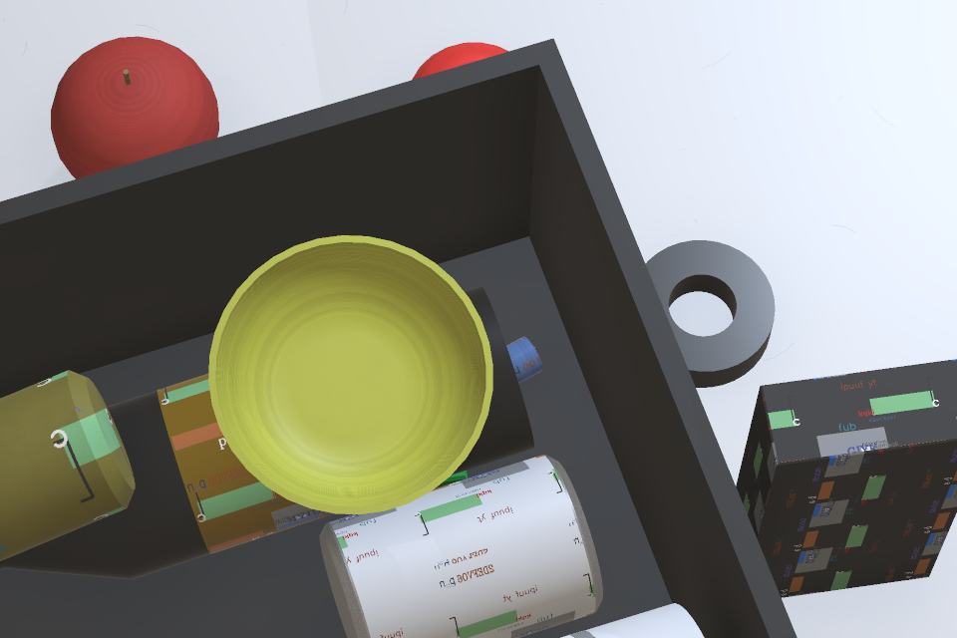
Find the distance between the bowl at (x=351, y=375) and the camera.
1.30 metres.
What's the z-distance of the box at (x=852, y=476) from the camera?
1.25 metres.
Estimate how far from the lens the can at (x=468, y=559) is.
1.31 metres.
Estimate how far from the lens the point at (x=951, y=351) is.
1.44 metres.
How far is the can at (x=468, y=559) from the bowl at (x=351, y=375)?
0.09 metres.
